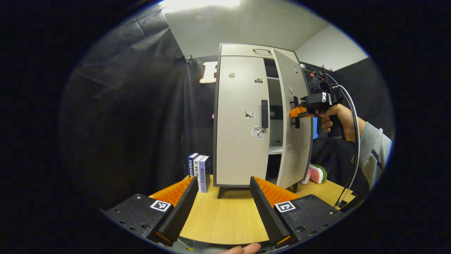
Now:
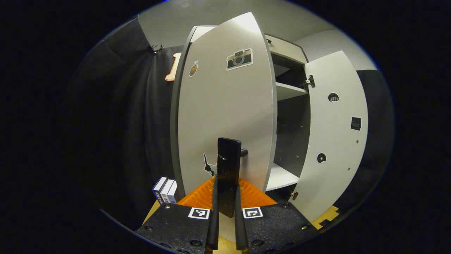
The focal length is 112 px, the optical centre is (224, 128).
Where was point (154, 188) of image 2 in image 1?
[189, 156]
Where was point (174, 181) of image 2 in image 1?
[205, 156]
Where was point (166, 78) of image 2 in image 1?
[200, 81]
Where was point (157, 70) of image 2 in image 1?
[191, 75]
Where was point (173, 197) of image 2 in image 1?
[204, 163]
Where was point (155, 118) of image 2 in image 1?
[192, 111]
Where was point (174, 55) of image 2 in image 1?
[204, 63]
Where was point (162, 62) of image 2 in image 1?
[194, 69]
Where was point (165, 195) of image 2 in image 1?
[197, 162]
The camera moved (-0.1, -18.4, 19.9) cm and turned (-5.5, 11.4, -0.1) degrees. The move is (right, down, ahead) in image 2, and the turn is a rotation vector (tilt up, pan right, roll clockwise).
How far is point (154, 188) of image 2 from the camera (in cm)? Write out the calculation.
Same point in image 1: (189, 156)
Lens distortion: too large to triangulate
Depth by eye ≈ 37.9 cm
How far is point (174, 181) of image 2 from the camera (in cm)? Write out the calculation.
Same point in image 1: (205, 156)
Lens distortion: too large to triangulate
Depth by eye ≈ 50.9 cm
